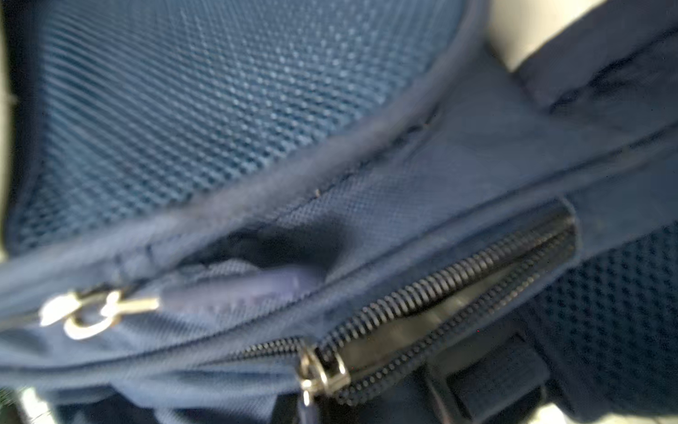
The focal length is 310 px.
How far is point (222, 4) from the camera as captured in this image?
63 millimetres

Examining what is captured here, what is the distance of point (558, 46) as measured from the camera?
72 millimetres

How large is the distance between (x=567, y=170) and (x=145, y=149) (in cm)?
8.6

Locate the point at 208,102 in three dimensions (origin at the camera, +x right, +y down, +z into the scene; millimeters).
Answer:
(-24, -19, 55)

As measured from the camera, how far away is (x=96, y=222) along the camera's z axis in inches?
1.98

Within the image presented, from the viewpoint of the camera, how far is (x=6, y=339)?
0.186ft

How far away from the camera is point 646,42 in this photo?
0.234ft

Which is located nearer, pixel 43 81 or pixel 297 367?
pixel 43 81

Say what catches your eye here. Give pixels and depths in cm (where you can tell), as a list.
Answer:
- ring (91,313)
- black zip teeth (440,286)
- silver metal slider (321,375): 7.5 cm

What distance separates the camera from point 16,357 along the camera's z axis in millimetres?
59

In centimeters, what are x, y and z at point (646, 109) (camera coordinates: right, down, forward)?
(6.6, -2.1, 7.2)

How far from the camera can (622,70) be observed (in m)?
0.073

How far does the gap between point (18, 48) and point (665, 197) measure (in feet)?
0.478

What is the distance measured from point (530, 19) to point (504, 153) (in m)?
0.031

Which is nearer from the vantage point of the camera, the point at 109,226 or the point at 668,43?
the point at 109,226

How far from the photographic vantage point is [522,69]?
72 mm

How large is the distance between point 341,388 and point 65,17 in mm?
102
